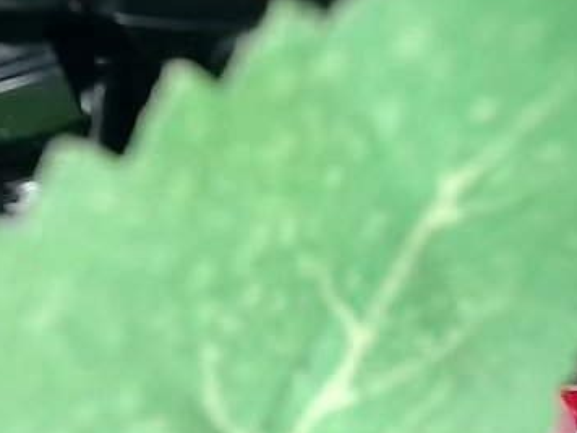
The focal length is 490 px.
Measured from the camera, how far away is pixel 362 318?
0.065 m

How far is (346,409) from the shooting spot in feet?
0.225

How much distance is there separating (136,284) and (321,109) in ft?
0.093

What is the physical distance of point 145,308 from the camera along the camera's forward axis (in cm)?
5.4

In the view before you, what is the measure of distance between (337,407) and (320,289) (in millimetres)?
20

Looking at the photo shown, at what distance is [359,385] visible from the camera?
68 mm

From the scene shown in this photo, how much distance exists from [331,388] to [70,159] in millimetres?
45

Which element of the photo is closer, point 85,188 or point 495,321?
point 85,188

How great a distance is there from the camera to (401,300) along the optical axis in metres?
0.065

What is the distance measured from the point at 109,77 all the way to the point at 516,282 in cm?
6.0

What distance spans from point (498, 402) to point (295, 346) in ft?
0.117

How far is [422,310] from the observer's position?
6.7 centimetres

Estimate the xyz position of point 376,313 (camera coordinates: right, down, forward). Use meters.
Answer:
(0.012, 0.013, 0.065)

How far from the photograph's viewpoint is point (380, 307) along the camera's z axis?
0.213 feet

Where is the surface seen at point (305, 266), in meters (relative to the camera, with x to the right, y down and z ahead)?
(0.002, 0.006, 0.060)

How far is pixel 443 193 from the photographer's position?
6.2 cm

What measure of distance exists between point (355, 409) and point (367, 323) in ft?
0.047

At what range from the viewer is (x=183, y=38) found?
2.20 inches

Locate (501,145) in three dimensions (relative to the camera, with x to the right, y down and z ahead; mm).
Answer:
(25, -8, 61)
